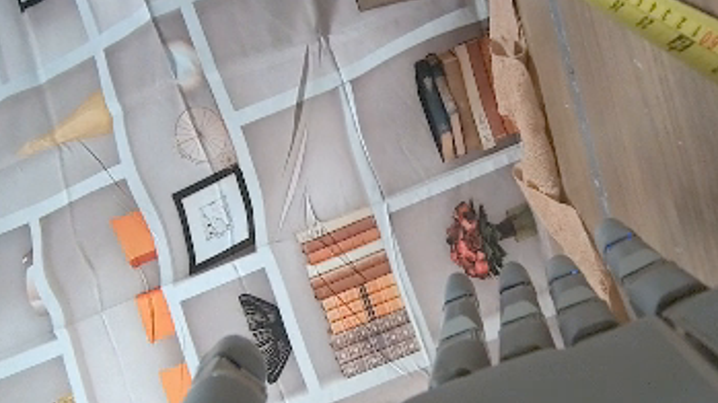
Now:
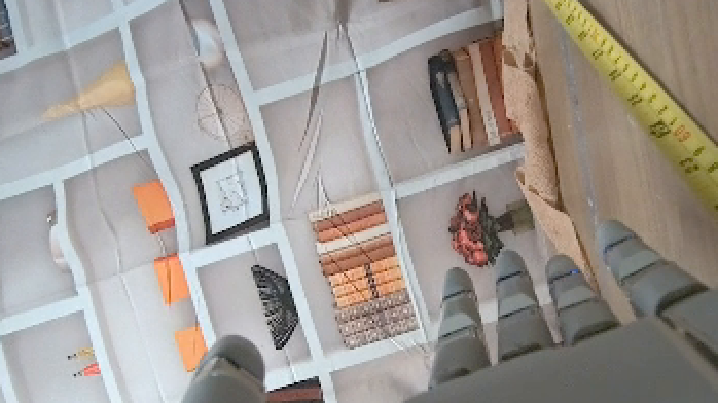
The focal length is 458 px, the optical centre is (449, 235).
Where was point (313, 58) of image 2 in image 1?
[295, 73]
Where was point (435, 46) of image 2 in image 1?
[420, 50]
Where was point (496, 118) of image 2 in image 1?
[489, 121]
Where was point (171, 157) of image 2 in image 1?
[151, 185]
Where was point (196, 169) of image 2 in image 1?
[178, 196]
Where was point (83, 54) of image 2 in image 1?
[58, 87]
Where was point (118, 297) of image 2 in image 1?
[99, 338]
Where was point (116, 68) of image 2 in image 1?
[92, 99]
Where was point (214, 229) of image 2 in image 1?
[199, 258]
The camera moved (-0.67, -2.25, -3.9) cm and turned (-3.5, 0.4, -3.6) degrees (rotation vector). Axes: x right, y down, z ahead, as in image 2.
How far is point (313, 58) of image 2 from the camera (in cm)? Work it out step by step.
Match in image 1: (295, 73)
Lens distortion: small, but non-square pixels can throw off triangulation
Depth ≈ 62.2 cm
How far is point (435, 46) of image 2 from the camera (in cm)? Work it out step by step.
Match in image 1: (420, 50)
Lens distortion: small, but non-square pixels can throw off triangulation
Depth ≈ 60.3 cm
